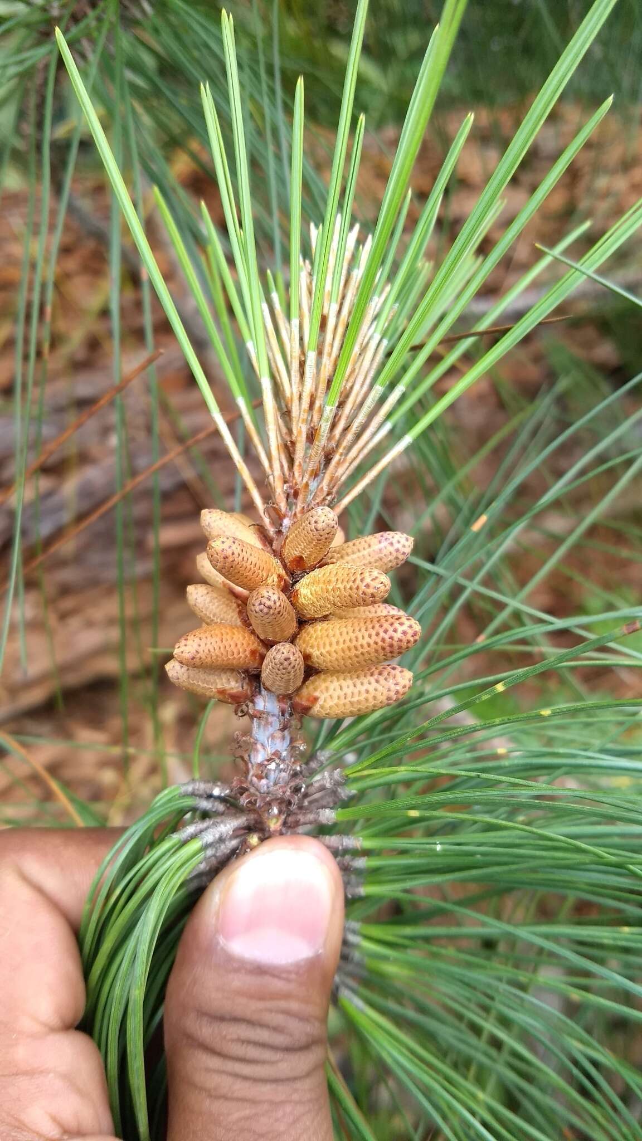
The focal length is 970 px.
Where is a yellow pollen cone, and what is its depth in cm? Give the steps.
Location: (356, 642)
Edges: (301, 649), (421, 631)
Span in the image = sqrt((421 - 301)^2 + (649 - 631)^2) = 121 px
True span ≈ 1.8 cm
Distance from the camera = focal length * true span / span in the image = 970 * 1.8 / 121 = 14.4 cm
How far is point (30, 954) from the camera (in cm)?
16.9
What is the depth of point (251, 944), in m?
0.162
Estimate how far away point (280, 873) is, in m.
0.156
